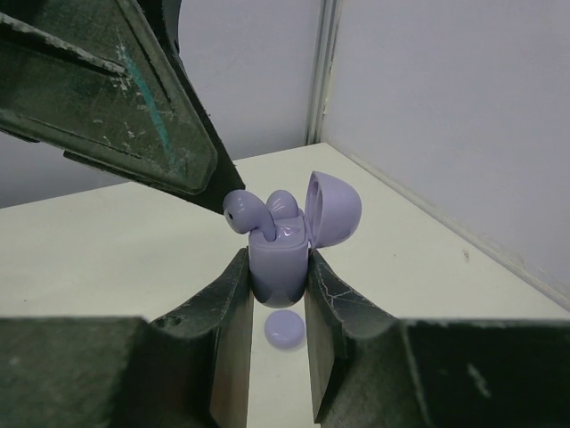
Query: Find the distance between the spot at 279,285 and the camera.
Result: Around 114 millimetres.
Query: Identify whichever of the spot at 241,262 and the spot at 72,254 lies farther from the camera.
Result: the spot at 72,254
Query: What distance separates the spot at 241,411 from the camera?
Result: It's roughly 91 millimetres from the lens.
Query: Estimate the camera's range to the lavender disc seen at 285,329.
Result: Somewhere near 416 millimetres.
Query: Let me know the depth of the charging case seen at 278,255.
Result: Close to 110 millimetres.
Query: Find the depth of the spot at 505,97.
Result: Looks like 501 millimetres.
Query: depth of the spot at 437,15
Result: The depth is 553 millimetres.
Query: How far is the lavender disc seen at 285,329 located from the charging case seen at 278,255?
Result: Roughly 330 millimetres.
